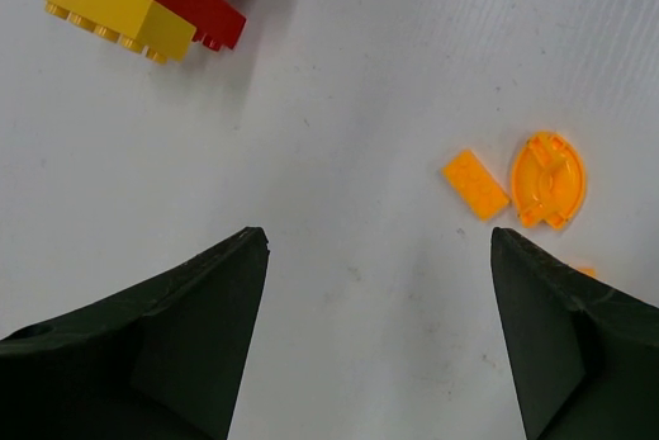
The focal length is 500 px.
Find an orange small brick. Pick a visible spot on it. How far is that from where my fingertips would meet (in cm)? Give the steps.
Where the fingertips would meet: at (374, 238), depth ≈ 14.9 cm
Orange small brick: at (468, 176), depth ≈ 23.2 cm
Forward = object depth - fingertip depth = 23.2 - 14.9 = 8.3 cm
Right of the fingertips ≈ 4.0 cm
Down from the fingertips ≈ -2.0 cm
Straight-line distance = sqrt(forward^2 + right^2 + down^2) = sqrt(8.3^2 + 4.0^2 + (-2.0)^2) = 9.4 cm
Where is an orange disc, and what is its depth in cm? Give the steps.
Position in the image: (549, 170)
Opposite edges: (548, 132), (548, 223)
Span in pixels = 223 - 132 = 91 px
True span ≈ 4.1 cm
Distance = focal length * true span / span in pixels = 500 * 4.1 / 91 = 22.5 cm
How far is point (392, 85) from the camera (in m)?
0.247
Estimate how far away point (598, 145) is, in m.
0.219
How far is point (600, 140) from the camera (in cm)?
21.8
